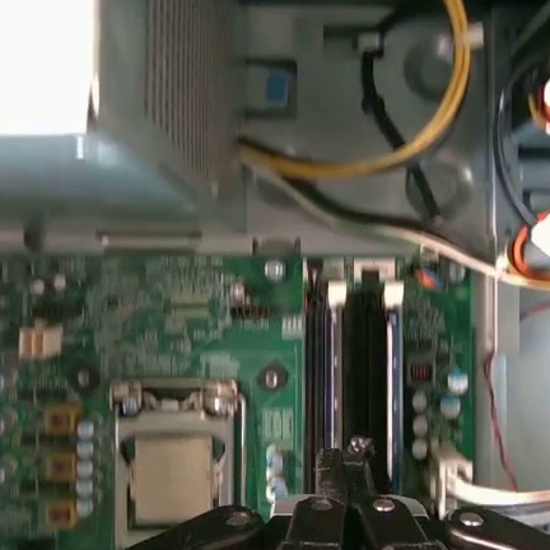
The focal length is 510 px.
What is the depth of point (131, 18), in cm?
7.4
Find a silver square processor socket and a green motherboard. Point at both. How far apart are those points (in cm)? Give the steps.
Silver square processor socket: pixel (173, 467), depth ≈ 19.5 cm
Green motherboard: pixel (79, 385), depth ≈ 20.0 cm
Offset across the image ≈ 5.0 cm
Depth offset = 20.0 − 19.5 = 0.5 cm
Straight-line distance = √(offset across the image² + depth offset²) = √(5.0² + 0.5²) = 5.0 cm
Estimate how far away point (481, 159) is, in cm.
21.6
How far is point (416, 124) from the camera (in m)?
0.216
